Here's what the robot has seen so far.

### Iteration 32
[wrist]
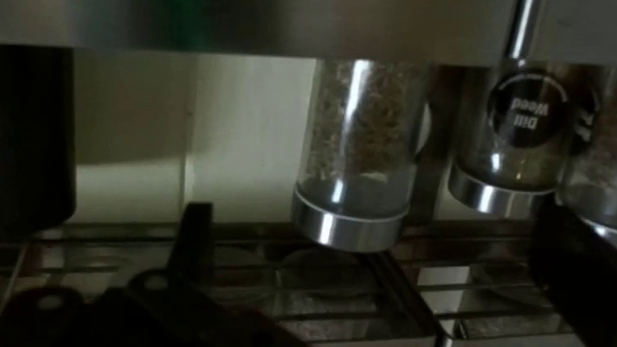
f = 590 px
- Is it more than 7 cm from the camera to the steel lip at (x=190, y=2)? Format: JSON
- {"result": true}

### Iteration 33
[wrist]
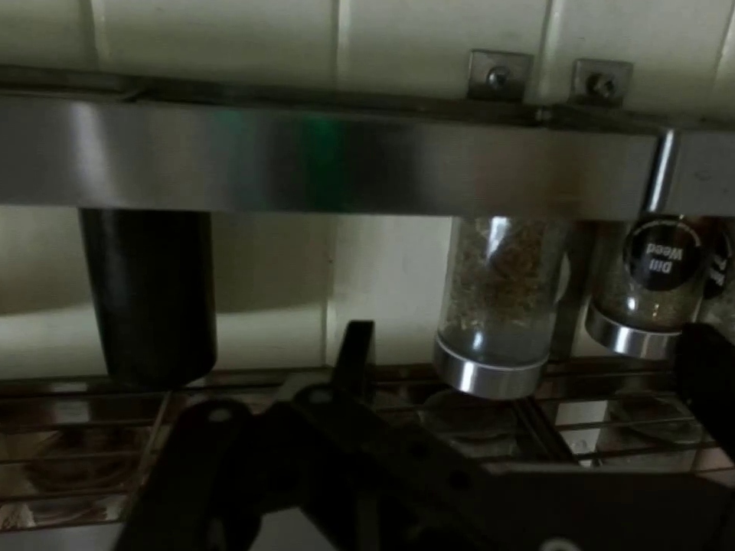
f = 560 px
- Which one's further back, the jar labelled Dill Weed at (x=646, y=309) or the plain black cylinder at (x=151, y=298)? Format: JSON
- {"result": "jar labelled Dill Weed"}
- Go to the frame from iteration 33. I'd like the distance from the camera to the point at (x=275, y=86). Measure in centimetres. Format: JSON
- {"result_cm": 21.4}
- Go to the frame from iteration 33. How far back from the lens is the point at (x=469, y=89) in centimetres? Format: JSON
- {"result_cm": 22.1}

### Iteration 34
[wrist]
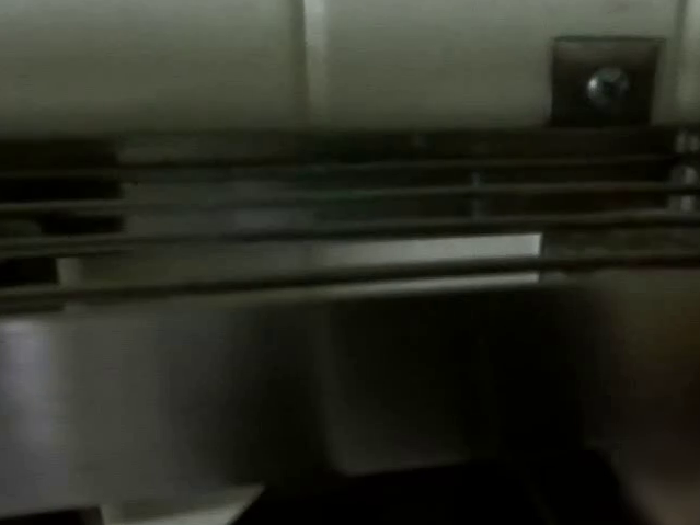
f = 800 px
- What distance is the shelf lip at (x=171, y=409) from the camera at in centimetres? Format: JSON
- {"result_cm": 9.6}
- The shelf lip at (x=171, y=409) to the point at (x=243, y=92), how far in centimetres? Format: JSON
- {"result_cm": 8.8}
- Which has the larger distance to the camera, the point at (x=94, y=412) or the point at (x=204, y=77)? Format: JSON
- {"result": "point at (x=204, y=77)"}
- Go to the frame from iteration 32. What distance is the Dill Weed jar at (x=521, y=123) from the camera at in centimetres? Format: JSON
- {"result_cm": 23.8}
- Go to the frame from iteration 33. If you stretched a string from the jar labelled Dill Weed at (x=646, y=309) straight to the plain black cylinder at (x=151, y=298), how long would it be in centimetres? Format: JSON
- {"result_cm": 18.8}
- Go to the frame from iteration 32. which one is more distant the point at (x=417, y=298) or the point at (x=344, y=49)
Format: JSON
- {"result": "point at (x=417, y=298)"}
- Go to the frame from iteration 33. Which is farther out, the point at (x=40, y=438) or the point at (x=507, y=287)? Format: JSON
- {"result": "point at (x=40, y=438)"}
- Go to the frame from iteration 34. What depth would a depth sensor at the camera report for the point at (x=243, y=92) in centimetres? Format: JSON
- {"result_cm": 16.8}
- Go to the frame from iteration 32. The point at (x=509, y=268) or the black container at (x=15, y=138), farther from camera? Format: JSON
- {"result": "point at (x=509, y=268)"}
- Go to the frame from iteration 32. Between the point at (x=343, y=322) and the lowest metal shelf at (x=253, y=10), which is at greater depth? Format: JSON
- {"result": "point at (x=343, y=322)"}
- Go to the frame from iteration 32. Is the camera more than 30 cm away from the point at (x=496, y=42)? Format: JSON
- {"result": false}
